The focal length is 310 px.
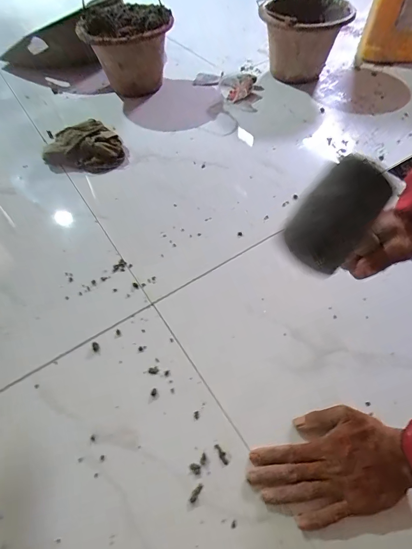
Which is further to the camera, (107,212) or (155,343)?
(107,212)

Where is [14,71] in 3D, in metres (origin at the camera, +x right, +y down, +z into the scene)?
(-0.647, -0.688, 1.057)

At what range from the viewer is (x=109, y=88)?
0.965 m

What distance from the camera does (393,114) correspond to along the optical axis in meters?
0.834

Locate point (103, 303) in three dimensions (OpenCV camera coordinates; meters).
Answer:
(-0.177, 0.049, 0.537)

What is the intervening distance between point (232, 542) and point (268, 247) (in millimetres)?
433

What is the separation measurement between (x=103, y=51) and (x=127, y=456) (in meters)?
0.936

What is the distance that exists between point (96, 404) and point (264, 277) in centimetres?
33.5

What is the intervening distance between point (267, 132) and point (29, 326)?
0.702 meters

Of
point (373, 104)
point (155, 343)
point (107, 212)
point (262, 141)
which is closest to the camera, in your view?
point (155, 343)

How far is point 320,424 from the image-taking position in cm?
39.7

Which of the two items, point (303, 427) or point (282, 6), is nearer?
point (303, 427)

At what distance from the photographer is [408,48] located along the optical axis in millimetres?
948

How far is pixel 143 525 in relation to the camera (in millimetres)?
360

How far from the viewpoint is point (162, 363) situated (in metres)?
0.469

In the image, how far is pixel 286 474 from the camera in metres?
0.371

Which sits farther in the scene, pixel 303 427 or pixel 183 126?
pixel 183 126

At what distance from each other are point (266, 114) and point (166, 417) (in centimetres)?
79.6

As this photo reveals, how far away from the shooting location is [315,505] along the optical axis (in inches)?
14.05

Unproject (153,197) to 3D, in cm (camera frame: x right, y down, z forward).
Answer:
(-11.3, -16.5, 67.1)

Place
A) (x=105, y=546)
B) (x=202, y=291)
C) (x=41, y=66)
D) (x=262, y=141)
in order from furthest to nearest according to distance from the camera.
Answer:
(x=41, y=66) → (x=262, y=141) → (x=202, y=291) → (x=105, y=546)

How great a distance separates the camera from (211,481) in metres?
0.383
